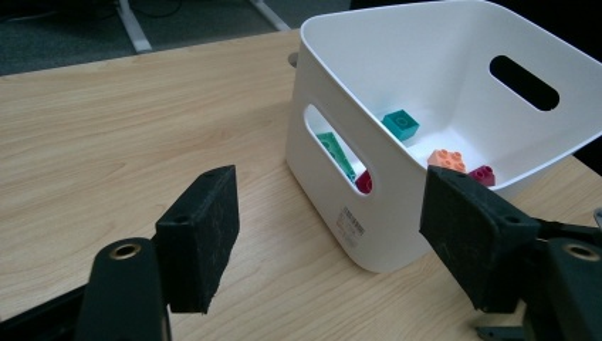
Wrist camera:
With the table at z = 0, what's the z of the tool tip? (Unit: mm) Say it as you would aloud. One hundred sixty-eight millimetres
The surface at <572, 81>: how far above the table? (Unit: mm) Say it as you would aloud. One hundred twenty-seven millimetres
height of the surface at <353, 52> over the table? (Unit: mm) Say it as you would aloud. One hundred eight millimetres
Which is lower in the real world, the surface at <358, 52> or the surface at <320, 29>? The surface at <358, 52>
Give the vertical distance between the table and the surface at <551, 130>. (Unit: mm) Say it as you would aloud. Eighty-one millimetres
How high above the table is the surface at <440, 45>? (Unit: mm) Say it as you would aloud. Ninety-nine millimetres
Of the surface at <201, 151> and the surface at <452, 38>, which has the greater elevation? The surface at <452, 38>
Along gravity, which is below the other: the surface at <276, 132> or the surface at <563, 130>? The surface at <276, 132>
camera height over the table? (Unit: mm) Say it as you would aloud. Two hundred fifty-nine millimetres
